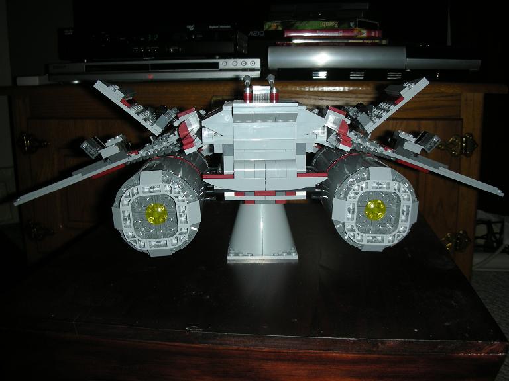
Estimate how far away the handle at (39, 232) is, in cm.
101.0
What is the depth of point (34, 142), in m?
0.96
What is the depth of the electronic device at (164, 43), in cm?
120.3
